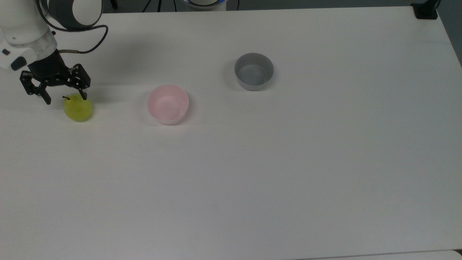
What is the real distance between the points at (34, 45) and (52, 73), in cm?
8.8
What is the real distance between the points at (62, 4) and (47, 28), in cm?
11.5
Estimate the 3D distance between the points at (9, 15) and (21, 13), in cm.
2.1
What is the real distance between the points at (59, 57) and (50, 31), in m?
0.065
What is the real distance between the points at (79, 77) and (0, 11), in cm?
22.1
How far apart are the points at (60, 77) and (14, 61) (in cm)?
12.5
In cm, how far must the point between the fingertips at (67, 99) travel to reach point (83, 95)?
5.3
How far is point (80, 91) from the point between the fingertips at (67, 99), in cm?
5.9
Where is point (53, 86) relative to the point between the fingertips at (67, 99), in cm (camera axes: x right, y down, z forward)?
-0.6, -2.7, -5.8
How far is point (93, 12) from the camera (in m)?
0.639
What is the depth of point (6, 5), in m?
0.590
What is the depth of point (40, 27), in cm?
66.4
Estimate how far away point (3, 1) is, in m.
0.583
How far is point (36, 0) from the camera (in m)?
0.641
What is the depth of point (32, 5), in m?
0.632
